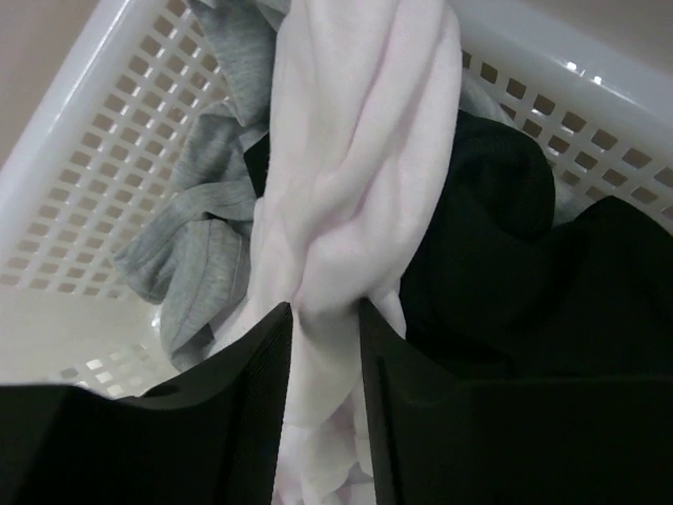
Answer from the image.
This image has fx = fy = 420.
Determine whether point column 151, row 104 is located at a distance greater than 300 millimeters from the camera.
No

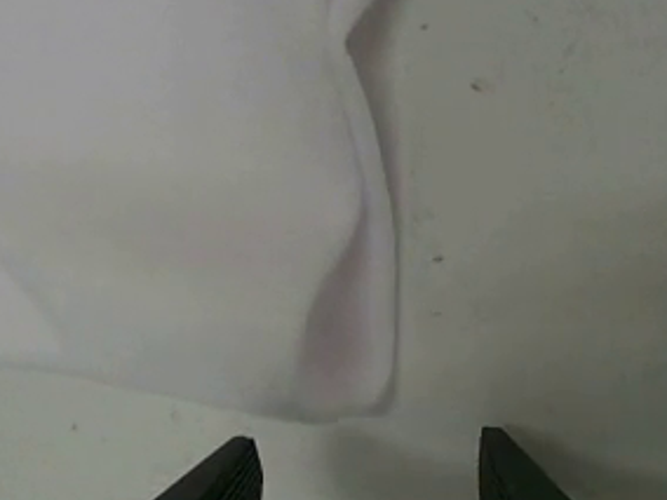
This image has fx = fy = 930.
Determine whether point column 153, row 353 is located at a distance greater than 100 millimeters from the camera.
Yes

